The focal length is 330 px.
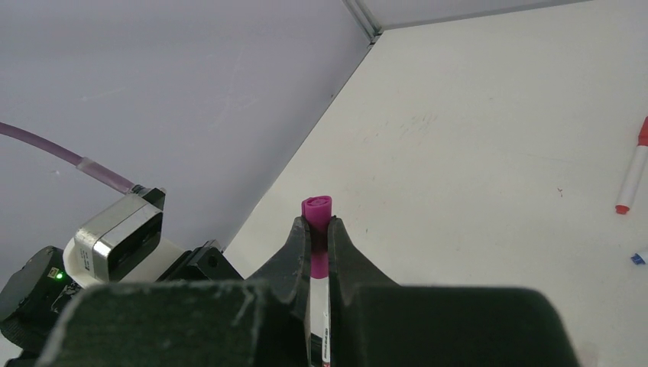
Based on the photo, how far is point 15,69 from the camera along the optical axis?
0.491 metres

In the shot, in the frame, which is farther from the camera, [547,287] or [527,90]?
[527,90]

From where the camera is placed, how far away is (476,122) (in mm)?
457

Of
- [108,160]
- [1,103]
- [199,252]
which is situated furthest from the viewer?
[108,160]

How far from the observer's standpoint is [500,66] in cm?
48.4

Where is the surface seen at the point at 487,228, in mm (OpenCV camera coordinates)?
(184, 47, 370)

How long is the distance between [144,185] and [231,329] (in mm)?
692

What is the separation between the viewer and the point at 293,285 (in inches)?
3.01

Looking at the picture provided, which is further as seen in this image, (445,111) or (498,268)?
(445,111)

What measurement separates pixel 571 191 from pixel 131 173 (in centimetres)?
67.9

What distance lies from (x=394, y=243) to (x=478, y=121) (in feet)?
0.679

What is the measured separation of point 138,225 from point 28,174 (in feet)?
1.691

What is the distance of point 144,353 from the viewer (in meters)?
0.031

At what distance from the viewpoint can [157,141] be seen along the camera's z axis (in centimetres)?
62.7

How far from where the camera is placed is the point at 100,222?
176mm

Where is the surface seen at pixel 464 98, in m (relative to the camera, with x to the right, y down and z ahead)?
(0.211, -0.133, 0.494)

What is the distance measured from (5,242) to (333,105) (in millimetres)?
632

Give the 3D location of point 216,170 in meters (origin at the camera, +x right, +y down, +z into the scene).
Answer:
(-0.232, -0.034, 0.710)

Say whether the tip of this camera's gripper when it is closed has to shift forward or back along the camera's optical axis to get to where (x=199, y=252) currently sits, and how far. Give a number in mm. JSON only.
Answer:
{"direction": "forward", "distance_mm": 69}

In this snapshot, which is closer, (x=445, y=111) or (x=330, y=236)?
(x=330, y=236)

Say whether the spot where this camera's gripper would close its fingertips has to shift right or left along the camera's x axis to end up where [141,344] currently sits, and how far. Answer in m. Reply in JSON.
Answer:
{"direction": "left", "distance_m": 0.016}

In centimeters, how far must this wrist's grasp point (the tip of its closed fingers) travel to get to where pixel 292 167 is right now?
54.2

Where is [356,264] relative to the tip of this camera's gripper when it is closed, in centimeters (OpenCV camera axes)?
(1.0, 0.4, -5.8)

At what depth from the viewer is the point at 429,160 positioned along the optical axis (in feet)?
1.554

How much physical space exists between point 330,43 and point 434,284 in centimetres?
61.5

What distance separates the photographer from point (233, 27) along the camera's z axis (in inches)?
25.52

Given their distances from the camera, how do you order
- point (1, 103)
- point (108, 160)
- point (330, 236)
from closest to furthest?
point (330, 236) < point (1, 103) < point (108, 160)
